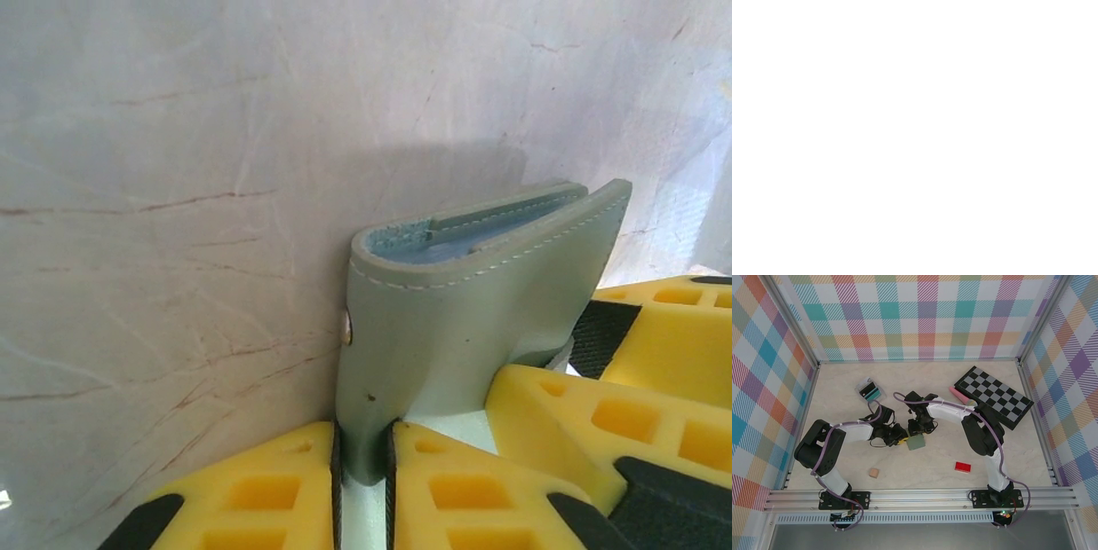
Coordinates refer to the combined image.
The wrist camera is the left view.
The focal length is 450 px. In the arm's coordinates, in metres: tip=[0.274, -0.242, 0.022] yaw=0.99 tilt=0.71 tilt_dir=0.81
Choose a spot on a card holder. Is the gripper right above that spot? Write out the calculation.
Card holder: pixel (458, 311)
Where the gripper would land: (363, 446)
Offset right in the image: about 0.011 m
Offset up in the image: about 0.036 m
Image right, in the arm's axes = (cos(yaw), sin(yaw)) = (cos(0.99), sin(0.99)) = (0.549, 0.836)
Image up, in the arm's axes = (-sin(yaw), cos(yaw)) = (-0.836, 0.549)
Move = offset right * image right + offset up * image up = 0.011 * (0.549, 0.836) + 0.036 * (-0.836, 0.549) = (-0.024, 0.029) m
Goal = tip + move = (0.274, -0.242) + (-0.024, 0.029) = (0.250, -0.213) m
Length of the move = sqrt((-0.024)^2 + 0.029^2) = 0.038 m
Lined up (within 0.02 m)? 0.038 >= 0.02, so no
